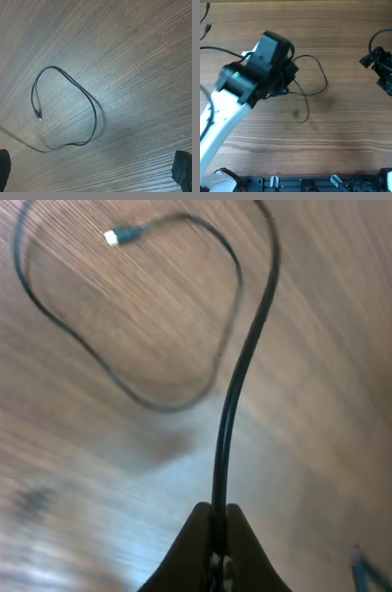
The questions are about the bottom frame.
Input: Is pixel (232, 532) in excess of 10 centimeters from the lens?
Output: no
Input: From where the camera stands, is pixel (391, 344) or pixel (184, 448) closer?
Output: pixel (184, 448)
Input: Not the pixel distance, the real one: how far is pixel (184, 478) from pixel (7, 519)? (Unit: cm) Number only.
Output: 17.3
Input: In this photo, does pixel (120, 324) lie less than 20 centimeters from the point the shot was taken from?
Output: no
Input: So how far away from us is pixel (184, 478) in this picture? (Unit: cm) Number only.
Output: 40.0
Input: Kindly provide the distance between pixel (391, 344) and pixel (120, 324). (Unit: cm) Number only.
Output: 42.2
